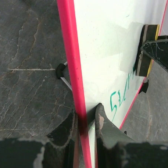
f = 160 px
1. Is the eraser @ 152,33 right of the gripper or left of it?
Right
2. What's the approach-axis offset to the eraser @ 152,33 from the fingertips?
106 millimeters
